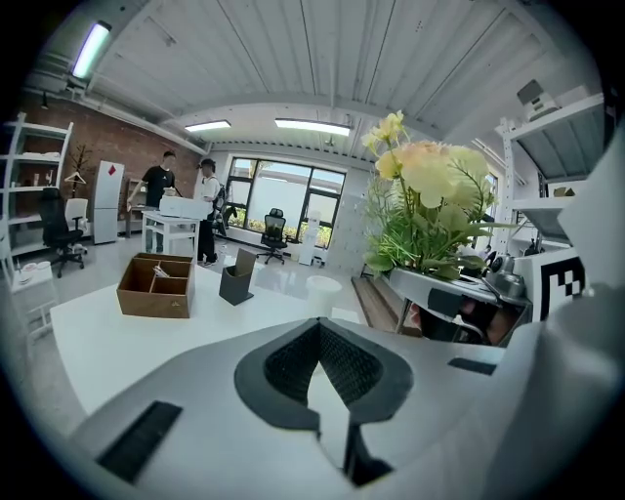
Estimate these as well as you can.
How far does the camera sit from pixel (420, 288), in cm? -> Estimated at 11.2 cm.
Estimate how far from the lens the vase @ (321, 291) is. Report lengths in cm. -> That's 23.9 cm.
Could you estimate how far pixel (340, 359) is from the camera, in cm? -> I'd estimate 7.2 cm.
